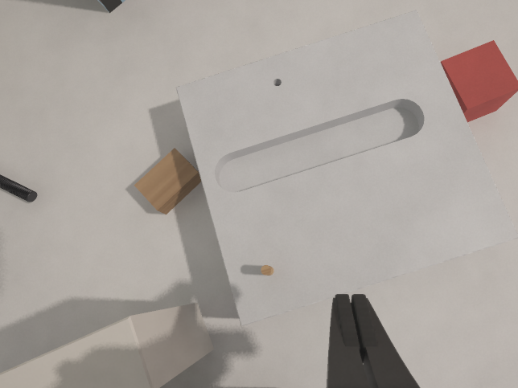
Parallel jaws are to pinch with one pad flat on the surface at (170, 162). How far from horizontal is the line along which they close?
90 degrees.

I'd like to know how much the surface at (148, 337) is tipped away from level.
90 degrees.

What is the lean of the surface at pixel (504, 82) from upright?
90 degrees.

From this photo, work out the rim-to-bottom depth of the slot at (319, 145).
1 cm.

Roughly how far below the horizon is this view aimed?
75 degrees.

